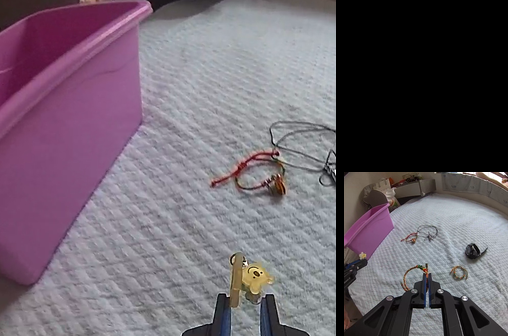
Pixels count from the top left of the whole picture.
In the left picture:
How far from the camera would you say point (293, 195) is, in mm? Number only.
344
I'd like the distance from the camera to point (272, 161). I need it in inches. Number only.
15.1
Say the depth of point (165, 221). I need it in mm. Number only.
344
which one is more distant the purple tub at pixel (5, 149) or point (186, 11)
point (186, 11)
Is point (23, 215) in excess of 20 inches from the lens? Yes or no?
no
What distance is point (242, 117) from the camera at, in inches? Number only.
17.8
